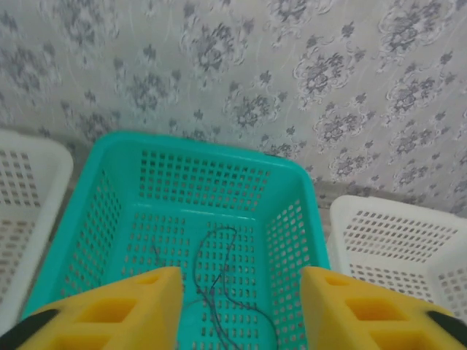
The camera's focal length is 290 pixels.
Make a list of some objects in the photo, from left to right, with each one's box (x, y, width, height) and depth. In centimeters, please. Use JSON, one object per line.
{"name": "white plastic basket", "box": [0, 130, 73, 205], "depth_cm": 31.0}
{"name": "teal plastic basket", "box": [24, 132, 305, 218], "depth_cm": 39.1}
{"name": "thin black cable", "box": [193, 227, 47, 123], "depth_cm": 32.4}
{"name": "white plastic basket", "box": [328, 195, 139, 126], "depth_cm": 43.1}

